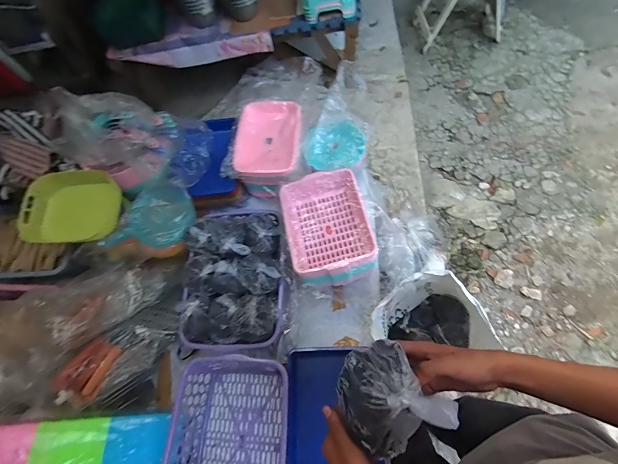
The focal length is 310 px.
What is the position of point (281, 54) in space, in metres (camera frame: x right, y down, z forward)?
(-0.180, -1.172, 2.026)

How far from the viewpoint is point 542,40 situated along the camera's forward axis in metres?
1.834

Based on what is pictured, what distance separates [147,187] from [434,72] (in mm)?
1714

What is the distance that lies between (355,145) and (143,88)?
1413mm

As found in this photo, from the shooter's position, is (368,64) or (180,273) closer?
(180,273)

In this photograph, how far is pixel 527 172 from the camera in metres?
1.538

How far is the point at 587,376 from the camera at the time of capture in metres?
0.355

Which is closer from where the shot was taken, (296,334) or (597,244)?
(296,334)

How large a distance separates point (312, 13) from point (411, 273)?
1380mm

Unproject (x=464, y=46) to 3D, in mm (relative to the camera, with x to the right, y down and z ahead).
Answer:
(937, -1119, 1844)

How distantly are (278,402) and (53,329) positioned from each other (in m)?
0.633

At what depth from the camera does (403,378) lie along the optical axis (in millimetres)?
386

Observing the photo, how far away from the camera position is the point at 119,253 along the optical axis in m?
0.961

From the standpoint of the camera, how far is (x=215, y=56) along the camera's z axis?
169.4 centimetres

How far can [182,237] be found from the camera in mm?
997

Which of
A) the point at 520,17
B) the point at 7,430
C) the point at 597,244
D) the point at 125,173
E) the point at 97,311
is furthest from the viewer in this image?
the point at 520,17

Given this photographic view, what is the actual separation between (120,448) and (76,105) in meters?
0.915

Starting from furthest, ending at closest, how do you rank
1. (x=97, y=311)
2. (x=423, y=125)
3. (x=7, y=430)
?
(x=423, y=125) → (x=97, y=311) → (x=7, y=430)

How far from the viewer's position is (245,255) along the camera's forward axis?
3.119ft

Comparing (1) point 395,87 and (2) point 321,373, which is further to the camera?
(1) point 395,87

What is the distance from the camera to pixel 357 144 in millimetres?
1093

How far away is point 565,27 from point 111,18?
101.29 inches

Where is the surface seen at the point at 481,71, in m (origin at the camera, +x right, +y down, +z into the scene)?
(0.994, -0.920, 1.760)
